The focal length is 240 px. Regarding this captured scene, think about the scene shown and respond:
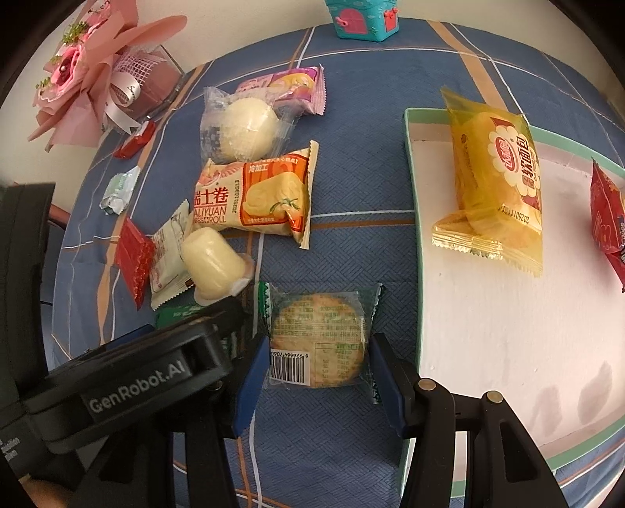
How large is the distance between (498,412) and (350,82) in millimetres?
263

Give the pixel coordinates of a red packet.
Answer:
[609,219]

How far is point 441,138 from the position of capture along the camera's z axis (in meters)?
0.136

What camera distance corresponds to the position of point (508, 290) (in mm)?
110

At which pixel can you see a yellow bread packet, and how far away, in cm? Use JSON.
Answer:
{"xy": [496, 187], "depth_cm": 8.1}

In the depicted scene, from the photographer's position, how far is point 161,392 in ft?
0.158

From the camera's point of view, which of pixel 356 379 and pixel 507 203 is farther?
pixel 356 379

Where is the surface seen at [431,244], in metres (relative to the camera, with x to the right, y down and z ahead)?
(0.067, -0.018, 0.129)

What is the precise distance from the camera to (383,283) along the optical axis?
0.438 feet

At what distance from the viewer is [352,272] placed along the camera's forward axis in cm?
14.0

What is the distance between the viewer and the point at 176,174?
0.211 m

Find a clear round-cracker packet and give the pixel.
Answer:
[319, 344]

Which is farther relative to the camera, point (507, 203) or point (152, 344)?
point (507, 203)

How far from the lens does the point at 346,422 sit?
121 millimetres

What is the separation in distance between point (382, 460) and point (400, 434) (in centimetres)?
7.4

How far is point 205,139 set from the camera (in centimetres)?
15.6

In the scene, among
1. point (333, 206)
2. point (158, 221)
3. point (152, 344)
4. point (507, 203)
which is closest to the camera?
point (152, 344)

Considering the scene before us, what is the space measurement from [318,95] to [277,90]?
34mm

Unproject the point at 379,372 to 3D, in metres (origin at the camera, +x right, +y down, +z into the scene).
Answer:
(0.027, 0.042, 0.097)

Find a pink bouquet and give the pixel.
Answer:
(89, 71)

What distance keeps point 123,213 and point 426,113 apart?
1.143 feet
